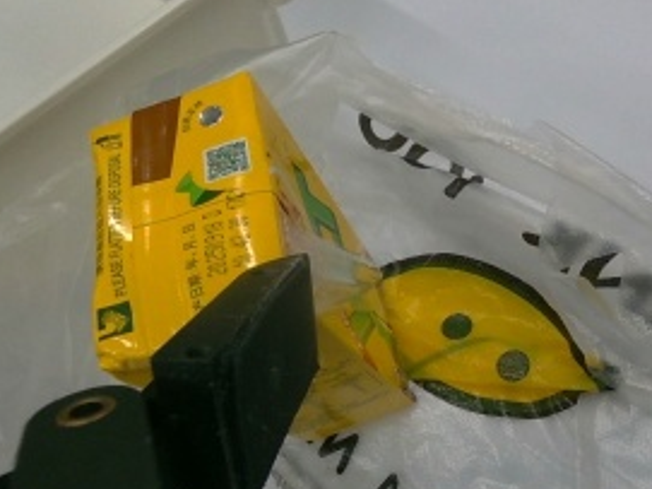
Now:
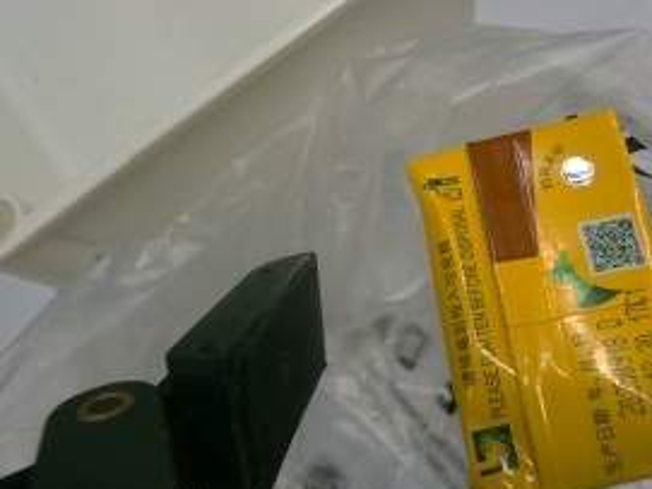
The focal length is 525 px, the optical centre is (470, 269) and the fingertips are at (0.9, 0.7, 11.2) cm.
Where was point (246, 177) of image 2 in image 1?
[44, 198]
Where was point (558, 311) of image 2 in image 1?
[175, 212]
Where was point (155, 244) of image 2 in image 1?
out of view
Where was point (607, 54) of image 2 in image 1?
[308, 53]
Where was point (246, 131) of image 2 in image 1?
[46, 161]
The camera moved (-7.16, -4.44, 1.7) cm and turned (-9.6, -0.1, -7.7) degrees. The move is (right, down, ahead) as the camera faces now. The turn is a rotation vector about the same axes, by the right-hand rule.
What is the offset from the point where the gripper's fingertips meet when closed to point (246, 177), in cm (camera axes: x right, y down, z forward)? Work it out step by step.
In image 1: (44, 198)
Lens distortion: small
Without the rotation = (44, 198) rotated by (9.6, 0.1, 7.7) degrees = (45, 46)
Disparity in x = 45 − 246 = -201 px
Pixels from centre = 45 − 470 = -425 px
Depth = (focal length × move right − pixels from centre × move ahead) ÷ disparity = (525 × (-7.16) − (-425) × 1.7) ÷ (-201) = (-3759 − (-722.5)) ÷ (-201) = -3036.5 ÷ (-201) = 15.1 cm
Right of the camera = (x − centre x) × depth ÷ focal length = (246 − 470) × 15.1 ÷ 525 = -6.4 cm
Down from the camera = (y − centre y) × depth ÷ focal length = (177 − 269) × 15.1 ÷ 525 = -2.6 cm
From the fingertips = (right, down, depth) − fingertips = (-6.4, -2.6, 15.1) − (0.9, 0.7, 11.2) = (-7.3, -3.3, 3.9) cm
Would the fingertips close on that exact spot? no
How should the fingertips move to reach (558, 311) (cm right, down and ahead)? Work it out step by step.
In image 1: (175, 212)
Lens distortion: small
Without the rotation = (175, 212) rotated by (9.6, 0.1, 7.7) degrees = (181, 80)
Disparity in x = 181 − 558 = -377 px
Pixels from centre = 181 − 470 = -289 px
Depth = (focal length × move right − pixels from centre × move ahead) ÷ disparity = (525 × (-7.16) − (-289) × 1.7) ÷ (-377) = (-3759 − (-491.3)) ÷ (-377) = -3267.7 ÷ (-377) = 8.7 cm
Right of the camera = (x − centre x) × depth ÷ focal length = (558 − 470) × 8.7 ÷ 525 = 1.5 cm
Down from the camera = (y − centre y) × depth ÷ focal length = (311 − 269) × 8.7 ÷ 525 = 0.7 cm
From the fingertips = (right, down, depth) − fingertips = (1.5, 0.7, 8.7) − (0.9, 0.7, 11.2) = (0.6, 0.0, -2.5) cm
Would the fingertips close on that exact spot? yes
